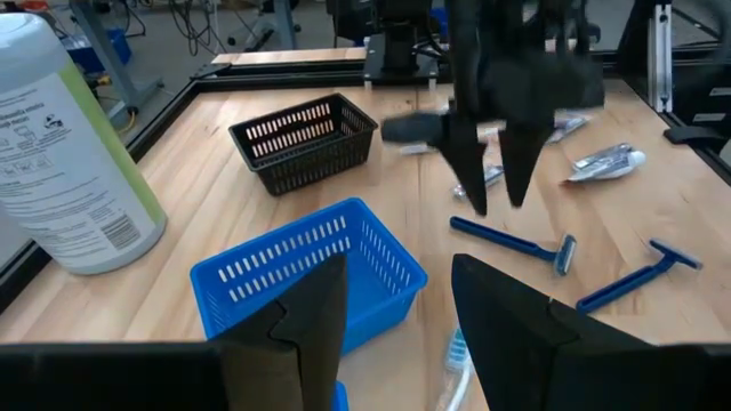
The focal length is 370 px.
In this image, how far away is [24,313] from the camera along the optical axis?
340 mm

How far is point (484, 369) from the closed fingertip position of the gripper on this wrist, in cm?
3.5

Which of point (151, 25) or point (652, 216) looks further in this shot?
point (151, 25)

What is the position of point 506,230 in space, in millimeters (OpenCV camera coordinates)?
(140, 21, 375)

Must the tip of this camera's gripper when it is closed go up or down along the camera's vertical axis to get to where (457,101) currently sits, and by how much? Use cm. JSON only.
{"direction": "up", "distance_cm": 10.3}

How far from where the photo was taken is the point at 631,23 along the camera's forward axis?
1.795 feet

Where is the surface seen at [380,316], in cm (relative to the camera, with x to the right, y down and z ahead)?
(0.9, 7.8, 26.9)

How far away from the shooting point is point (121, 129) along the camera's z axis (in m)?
2.397

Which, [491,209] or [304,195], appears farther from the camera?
[304,195]

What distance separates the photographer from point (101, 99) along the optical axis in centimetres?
266.7

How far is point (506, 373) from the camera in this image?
2.93 inches

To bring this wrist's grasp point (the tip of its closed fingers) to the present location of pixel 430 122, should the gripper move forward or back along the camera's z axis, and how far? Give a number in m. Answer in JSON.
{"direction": "forward", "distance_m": 0.164}

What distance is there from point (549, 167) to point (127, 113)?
2854 mm

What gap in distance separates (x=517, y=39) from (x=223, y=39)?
11.615ft

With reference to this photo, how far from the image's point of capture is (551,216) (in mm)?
384

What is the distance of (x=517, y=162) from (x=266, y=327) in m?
0.305

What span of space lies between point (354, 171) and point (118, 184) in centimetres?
24.8

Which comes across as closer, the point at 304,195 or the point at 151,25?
the point at 304,195

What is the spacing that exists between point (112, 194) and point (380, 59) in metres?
0.479

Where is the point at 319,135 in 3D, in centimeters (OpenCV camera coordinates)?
(-6.9, -10.3, 51.7)

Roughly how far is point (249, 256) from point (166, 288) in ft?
0.348

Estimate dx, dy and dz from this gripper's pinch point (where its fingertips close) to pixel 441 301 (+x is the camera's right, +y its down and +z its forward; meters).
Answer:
(0.053, 0.061, 0.209)

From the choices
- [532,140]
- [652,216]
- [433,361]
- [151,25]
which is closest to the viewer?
[433,361]

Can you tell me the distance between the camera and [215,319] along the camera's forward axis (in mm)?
269

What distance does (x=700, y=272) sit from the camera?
0.322 meters

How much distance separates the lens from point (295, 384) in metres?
0.058

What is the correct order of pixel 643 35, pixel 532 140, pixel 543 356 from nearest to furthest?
pixel 543 356
pixel 532 140
pixel 643 35
